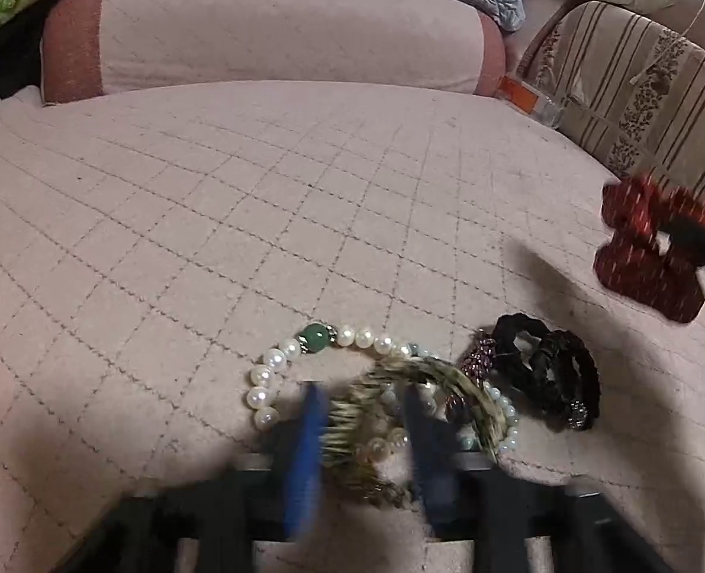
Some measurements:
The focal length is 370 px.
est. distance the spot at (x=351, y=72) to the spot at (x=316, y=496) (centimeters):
54
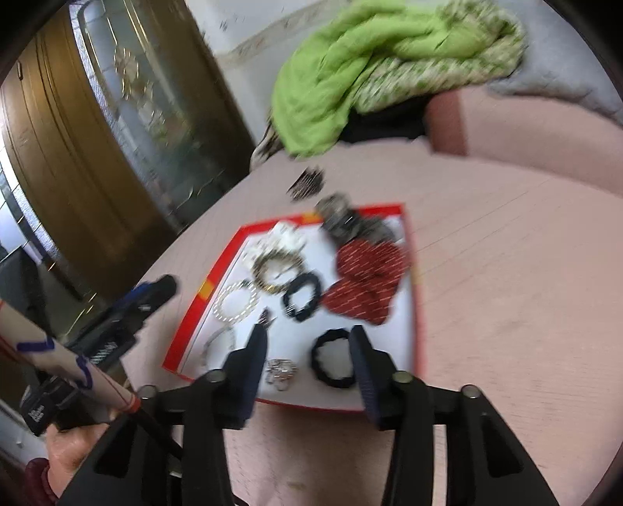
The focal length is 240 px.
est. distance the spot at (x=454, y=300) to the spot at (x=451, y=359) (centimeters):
7
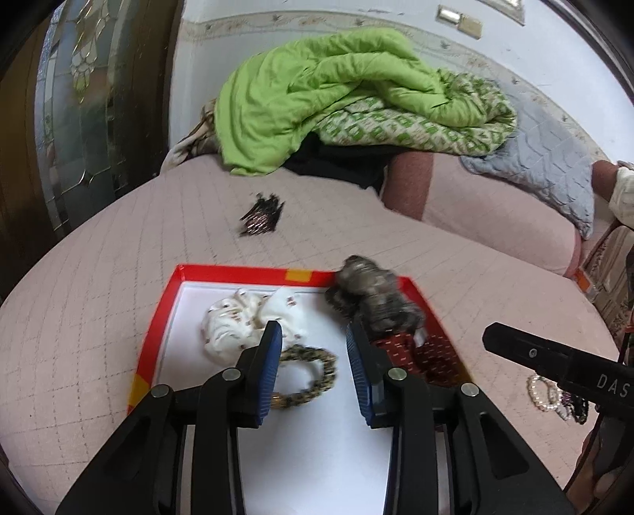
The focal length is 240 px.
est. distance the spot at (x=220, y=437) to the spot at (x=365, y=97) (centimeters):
69
